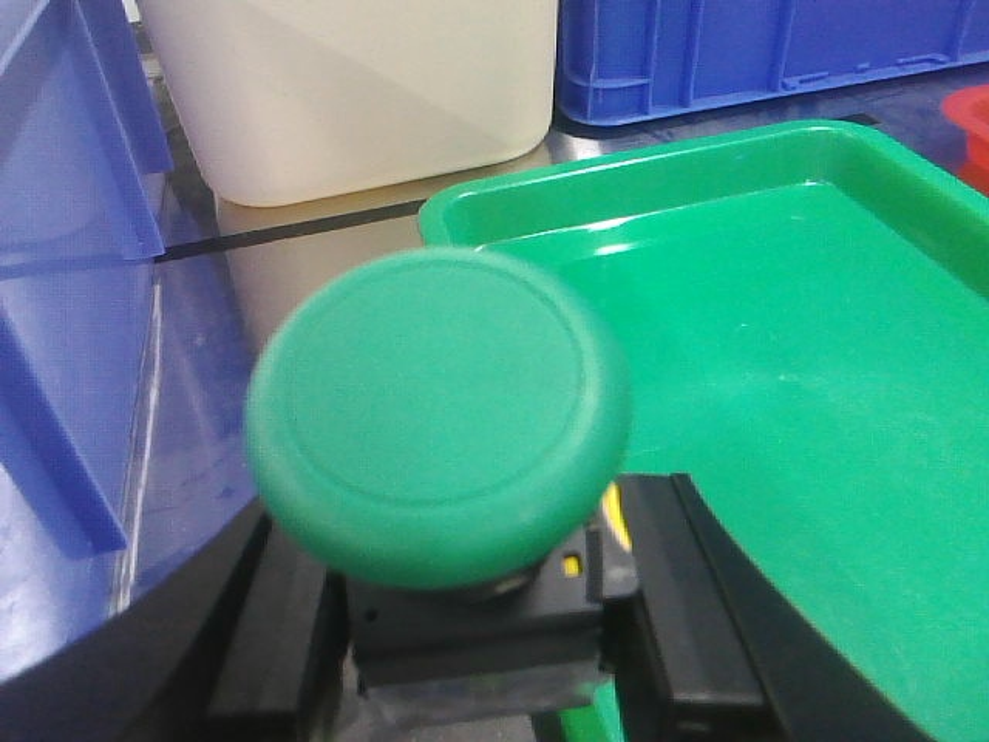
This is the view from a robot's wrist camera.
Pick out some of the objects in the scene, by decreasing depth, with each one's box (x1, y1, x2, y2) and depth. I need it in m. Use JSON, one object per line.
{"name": "blue plastic crate", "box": [556, 0, 989, 125], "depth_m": 0.479}
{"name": "red plastic bowl", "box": [943, 85, 989, 172], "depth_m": 0.427}
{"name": "white plastic bin", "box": [138, 0, 558, 206], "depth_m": 0.410}
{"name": "green plastic tray", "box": [420, 122, 989, 742], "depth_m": 0.345}
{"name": "blue plastic crate", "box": [0, 0, 172, 682], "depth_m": 0.320}

